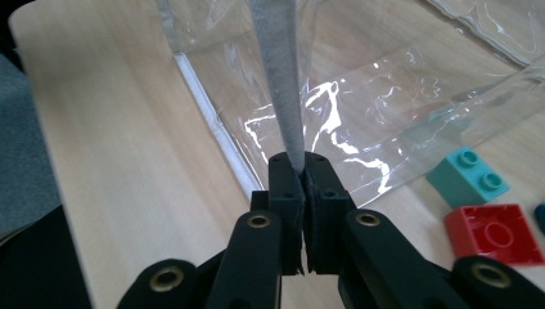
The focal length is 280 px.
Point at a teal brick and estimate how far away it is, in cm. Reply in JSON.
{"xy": [468, 175], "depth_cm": 16.1}
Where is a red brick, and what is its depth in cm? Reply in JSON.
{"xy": [492, 233], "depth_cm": 15.9}
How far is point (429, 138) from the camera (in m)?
0.20
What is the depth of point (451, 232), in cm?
16.5
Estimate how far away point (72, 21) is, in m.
0.30
